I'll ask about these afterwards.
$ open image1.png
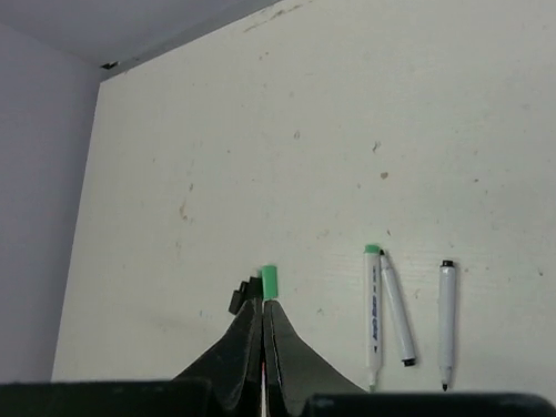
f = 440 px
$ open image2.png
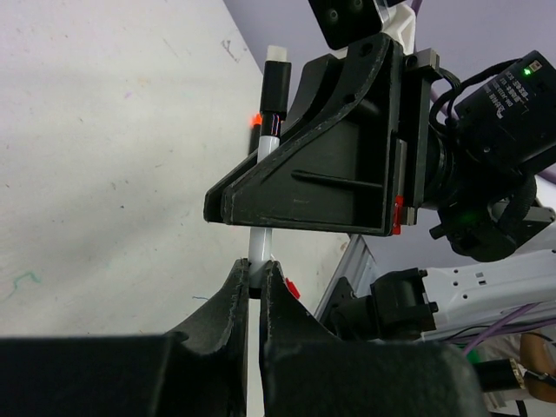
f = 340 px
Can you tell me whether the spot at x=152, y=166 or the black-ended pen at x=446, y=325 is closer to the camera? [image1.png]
The black-ended pen at x=446, y=325.
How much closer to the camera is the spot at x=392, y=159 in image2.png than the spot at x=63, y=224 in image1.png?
58.0 centimeters.
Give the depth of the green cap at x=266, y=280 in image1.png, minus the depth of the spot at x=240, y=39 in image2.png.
-26.1 centimeters.
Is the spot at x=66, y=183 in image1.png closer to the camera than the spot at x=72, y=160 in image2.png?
Nope.
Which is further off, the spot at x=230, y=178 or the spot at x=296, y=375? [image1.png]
The spot at x=230, y=178.
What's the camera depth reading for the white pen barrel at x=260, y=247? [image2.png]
13.7 centimeters.
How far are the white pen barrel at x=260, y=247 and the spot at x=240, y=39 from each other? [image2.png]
63.8 centimeters.
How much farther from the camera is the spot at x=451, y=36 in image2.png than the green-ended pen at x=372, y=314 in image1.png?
27.4 centimeters.
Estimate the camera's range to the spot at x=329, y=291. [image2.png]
55.5 centimeters.
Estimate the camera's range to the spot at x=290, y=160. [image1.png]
42.7 centimeters.
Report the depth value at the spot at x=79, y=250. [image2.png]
25.4 centimeters.
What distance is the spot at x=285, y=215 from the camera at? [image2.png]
14.3 centimeters.
